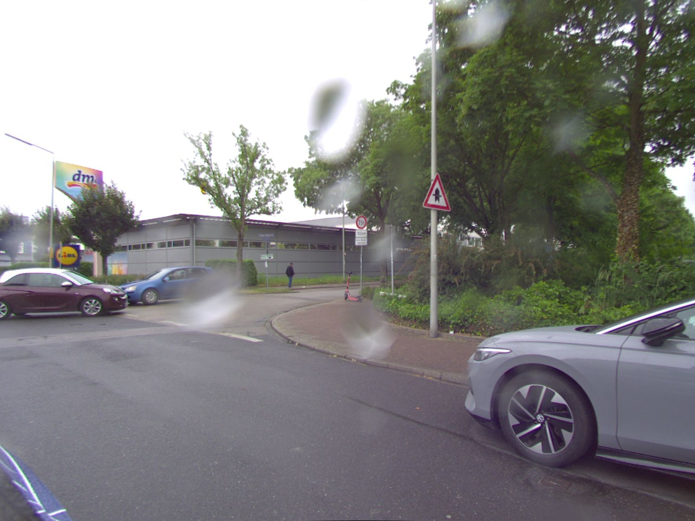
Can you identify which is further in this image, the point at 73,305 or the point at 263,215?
the point at 263,215

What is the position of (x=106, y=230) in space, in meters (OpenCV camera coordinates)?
(-14.96, -1.83, 27.62)

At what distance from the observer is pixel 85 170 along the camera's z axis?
3089 centimetres

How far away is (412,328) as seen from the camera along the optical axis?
9.71m

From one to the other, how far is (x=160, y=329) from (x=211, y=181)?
14520mm

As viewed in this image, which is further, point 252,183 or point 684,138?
point 252,183

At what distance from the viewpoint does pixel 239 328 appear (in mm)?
11221

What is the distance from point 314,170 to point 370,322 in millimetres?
9457

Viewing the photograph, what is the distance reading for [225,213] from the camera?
2475 cm

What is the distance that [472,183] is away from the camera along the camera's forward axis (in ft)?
45.9

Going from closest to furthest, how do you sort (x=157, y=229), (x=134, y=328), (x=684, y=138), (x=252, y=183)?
(x=684, y=138), (x=134, y=328), (x=252, y=183), (x=157, y=229)

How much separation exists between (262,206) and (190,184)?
405 cm

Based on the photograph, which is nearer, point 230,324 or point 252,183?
point 230,324

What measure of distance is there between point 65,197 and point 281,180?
15796mm

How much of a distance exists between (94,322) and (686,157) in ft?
53.1

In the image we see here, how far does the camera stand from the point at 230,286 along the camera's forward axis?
92.4 ft

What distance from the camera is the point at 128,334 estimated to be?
1032 centimetres

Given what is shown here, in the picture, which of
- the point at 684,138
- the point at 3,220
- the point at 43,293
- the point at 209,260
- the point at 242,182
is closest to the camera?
the point at 684,138

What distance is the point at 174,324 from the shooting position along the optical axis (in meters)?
11.9

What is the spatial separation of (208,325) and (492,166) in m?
10.0

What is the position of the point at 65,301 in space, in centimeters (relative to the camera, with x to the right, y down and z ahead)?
(-828, 116, 1312)

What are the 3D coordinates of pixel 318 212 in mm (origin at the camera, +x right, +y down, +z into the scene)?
(-1289, -2094, 19680)

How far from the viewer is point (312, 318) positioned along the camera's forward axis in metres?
13.0
